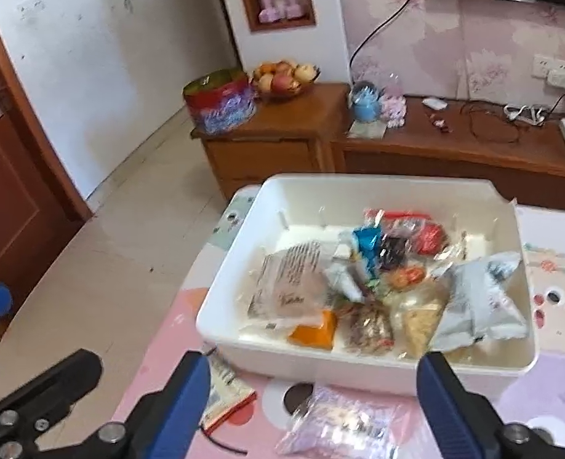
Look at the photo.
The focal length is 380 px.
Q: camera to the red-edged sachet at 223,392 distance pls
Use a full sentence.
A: The red-edged sachet at 223,392 appears at a camera distance of 36 cm.
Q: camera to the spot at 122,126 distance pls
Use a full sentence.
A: The spot at 122,126 appears at a camera distance of 220 cm.
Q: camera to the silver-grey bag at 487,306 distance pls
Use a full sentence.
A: The silver-grey bag at 487,306 appears at a camera distance of 28 cm.
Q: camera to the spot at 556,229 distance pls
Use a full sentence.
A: The spot at 556,229 appears at a camera distance of 43 cm.
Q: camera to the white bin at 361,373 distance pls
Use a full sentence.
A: The white bin at 361,373 appears at a camera distance of 30 cm.
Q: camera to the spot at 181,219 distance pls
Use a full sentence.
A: The spot at 181,219 appears at a camera distance of 176 cm.
